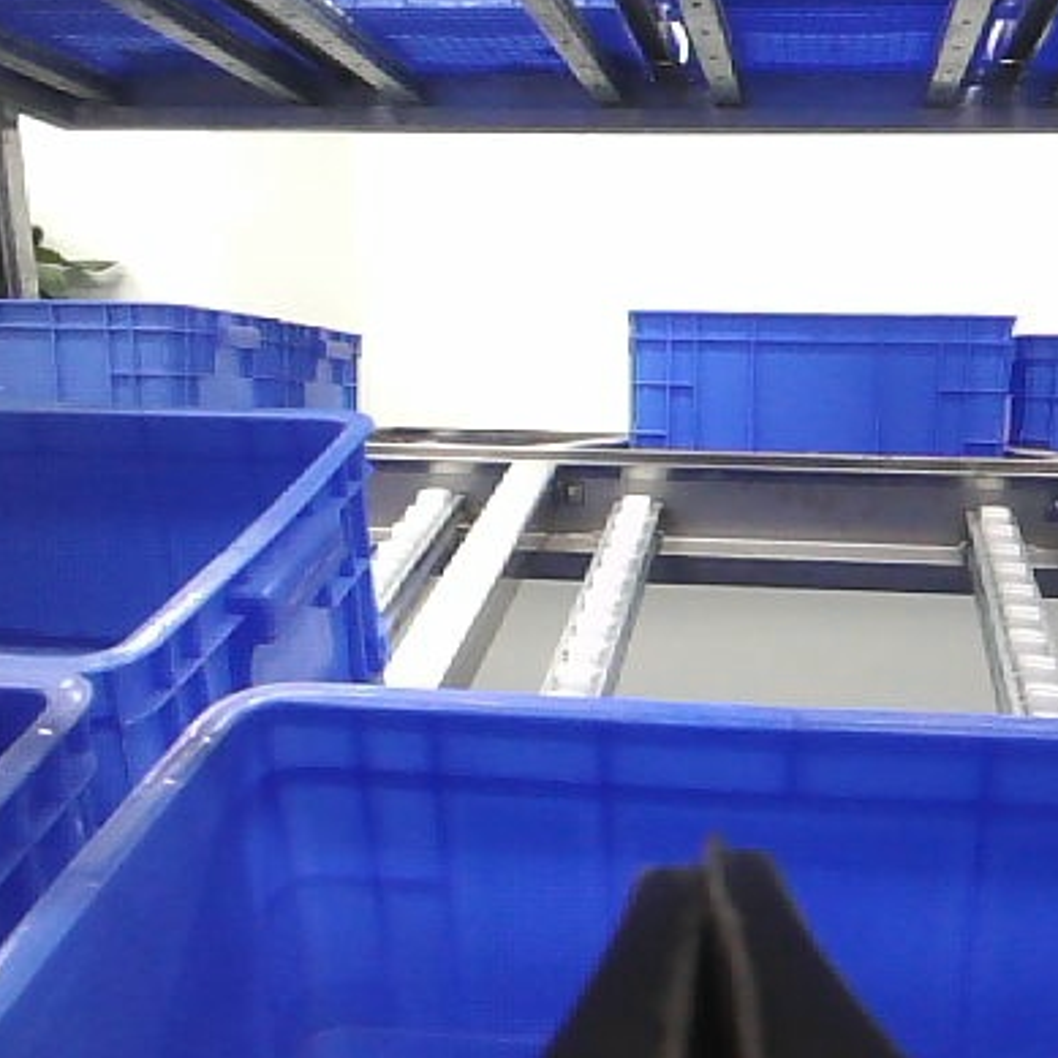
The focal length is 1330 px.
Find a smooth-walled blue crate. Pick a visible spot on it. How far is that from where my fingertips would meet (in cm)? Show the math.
Where the fingertips would meet: at (706, 958), depth ≈ 11.7 cm
Smooth-walled blue crate: at (776, 382), depth ≈ 140.4 cm
Ahead = object depth - fingertip depth = 140.4 - 11.7 = 128.7 cm
Right of the fingertips ≈ 8.1 cm
Down from the fingertips ≈ -25.9 cm
Straight-line distance = √(ahead² + right² + down²) = √(128.7² + 8.1² + (-25.9)²) = 131.5 cm
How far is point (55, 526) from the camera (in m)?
0.836
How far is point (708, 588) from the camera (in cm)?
109.1
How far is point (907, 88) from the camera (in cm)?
179.9
